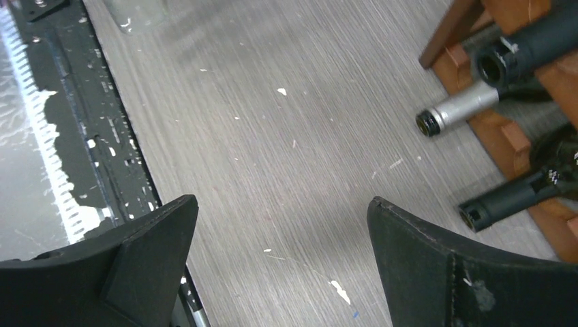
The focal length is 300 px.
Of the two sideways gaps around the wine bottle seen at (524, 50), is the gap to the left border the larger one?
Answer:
yes
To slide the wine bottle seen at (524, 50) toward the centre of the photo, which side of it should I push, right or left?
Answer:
right
